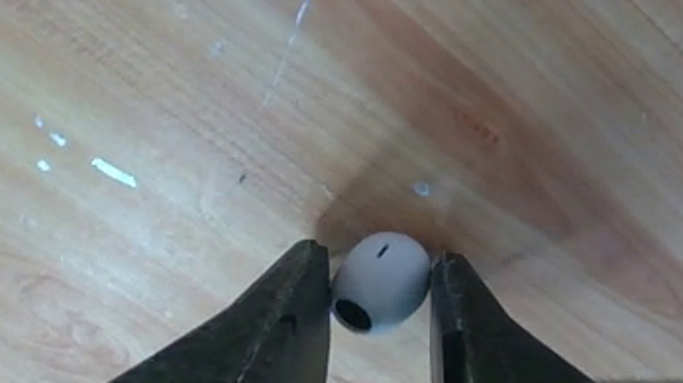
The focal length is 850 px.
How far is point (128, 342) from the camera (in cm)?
17.8
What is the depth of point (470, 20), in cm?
12.0
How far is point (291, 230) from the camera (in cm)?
15.0
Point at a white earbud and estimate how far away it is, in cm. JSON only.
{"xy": [381, 279], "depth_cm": 14.3}
